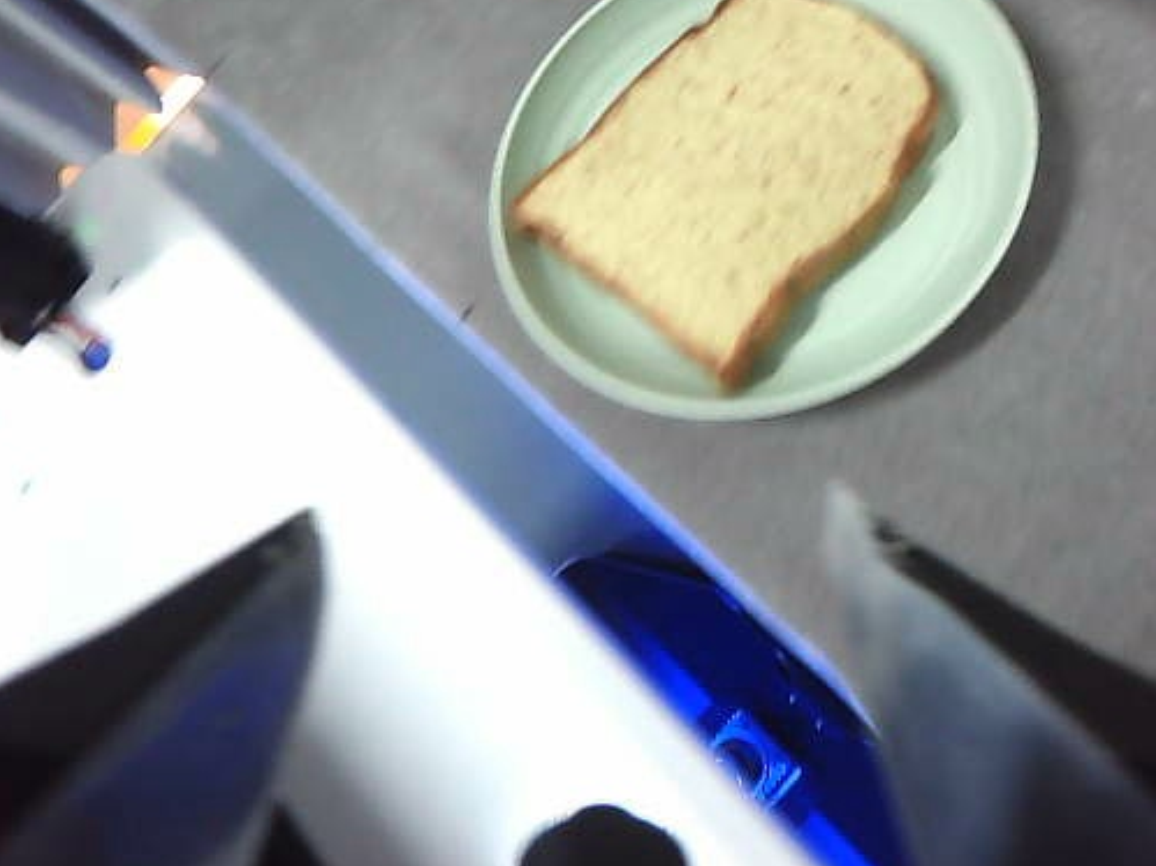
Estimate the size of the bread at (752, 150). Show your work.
True size ≈ 13.7 cm
Edge pixels: (623, 296), (869, 19)
Size in the image = √((869 - 623)² + (296 - 19)²) = 370 px
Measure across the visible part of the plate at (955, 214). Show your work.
True size ≈ 20.0 cm
Edge pixels: (508, 300), (1018, 46)
Size in the image = √((1018 - 508)² + (300 - 46)²) = 570 px
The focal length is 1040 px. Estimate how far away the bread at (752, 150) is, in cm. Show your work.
Distance from the camera = focal length × true size / size in the image = 1040 × 13.7 / 370 = 38.5 cm
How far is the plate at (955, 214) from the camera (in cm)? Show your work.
Distance from the camera = focal length × true size / size in the image = 1040 × 20.0 / 570 = 36.5 cm
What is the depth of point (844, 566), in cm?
12.6
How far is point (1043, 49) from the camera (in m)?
0.38
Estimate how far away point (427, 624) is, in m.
0.39
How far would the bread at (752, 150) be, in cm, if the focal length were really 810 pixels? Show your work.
Distance from the camera = focal length × true size / size in the image = 810 × 13.7 / 370 = 30.0 cm
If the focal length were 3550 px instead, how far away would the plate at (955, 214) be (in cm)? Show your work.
Distance from the camera = focal length × true size / size in the image = 3550 × 20.0 / 570 = 124.6 cm
